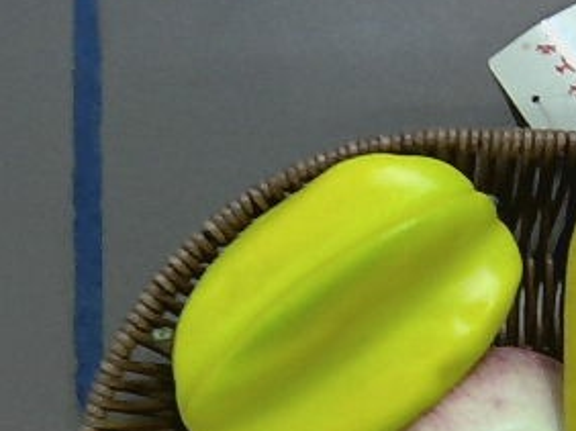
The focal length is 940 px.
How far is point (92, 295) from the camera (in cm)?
32.0
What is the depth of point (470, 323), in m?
0.248
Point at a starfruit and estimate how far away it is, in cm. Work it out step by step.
Position in the image: (360, 295)
Edge pixels: (263, 215), (418, 414)
Size in the image = √((418 − 263)² + (414 − 215)²) = 252 px
Real size ≈ 7.0 cm
Distance = focal length × real size / size in the image = 940 × 7.0 / 252 = 26.1 cm
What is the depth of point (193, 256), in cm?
27.7
